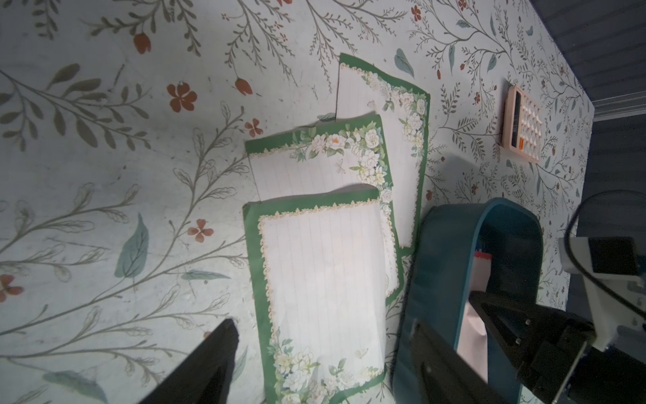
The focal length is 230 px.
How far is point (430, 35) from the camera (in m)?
0.246
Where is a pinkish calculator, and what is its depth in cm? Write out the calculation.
Position in the image: (522, 126)
Endpoints: (520, 156), (527, 95)
Size in pixels = √((527 - 520)² + (156 - 95)²) = 61 px
Physical size ≈ 8.7 cm
Depth = focal length · physical size / size in pixels = 230 · 8.7 / 61 = 32.8 cm
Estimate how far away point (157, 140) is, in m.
0.135
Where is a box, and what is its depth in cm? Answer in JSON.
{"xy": [440, 262], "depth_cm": 22.1}
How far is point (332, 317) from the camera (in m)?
0.202
